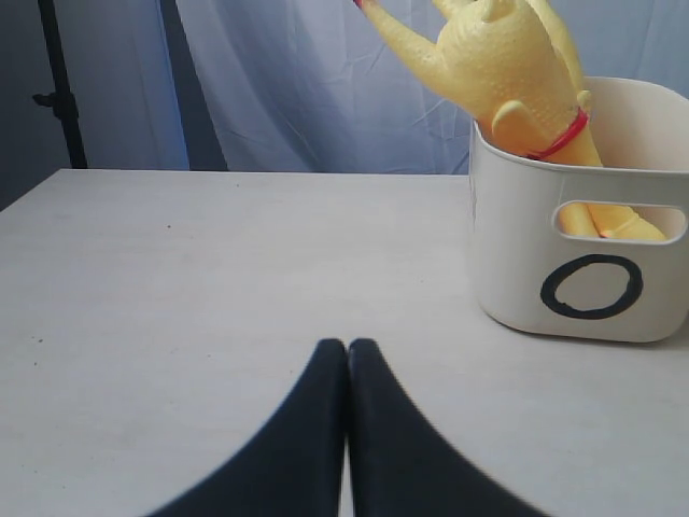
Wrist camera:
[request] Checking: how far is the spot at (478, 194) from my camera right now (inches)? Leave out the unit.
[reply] 16.7
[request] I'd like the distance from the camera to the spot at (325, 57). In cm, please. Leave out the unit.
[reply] 83.7
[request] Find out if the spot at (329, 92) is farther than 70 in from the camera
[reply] no
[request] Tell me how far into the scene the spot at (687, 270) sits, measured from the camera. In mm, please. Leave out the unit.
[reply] 372
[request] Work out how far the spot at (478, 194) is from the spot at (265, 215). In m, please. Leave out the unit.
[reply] 0.273
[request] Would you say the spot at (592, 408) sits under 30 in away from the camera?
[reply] yes
